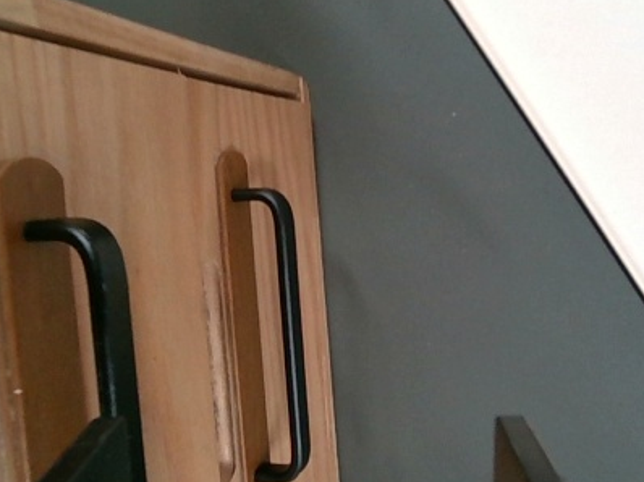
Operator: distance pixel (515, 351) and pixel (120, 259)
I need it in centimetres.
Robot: 31.1
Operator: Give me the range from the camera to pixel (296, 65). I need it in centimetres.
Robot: 46.7
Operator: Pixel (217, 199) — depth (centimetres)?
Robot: 33.8
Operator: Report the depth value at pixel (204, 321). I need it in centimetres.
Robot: 32.3
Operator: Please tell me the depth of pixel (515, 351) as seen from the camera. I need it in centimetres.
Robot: 43.5
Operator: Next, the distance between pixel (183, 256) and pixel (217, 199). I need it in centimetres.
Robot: 4.5
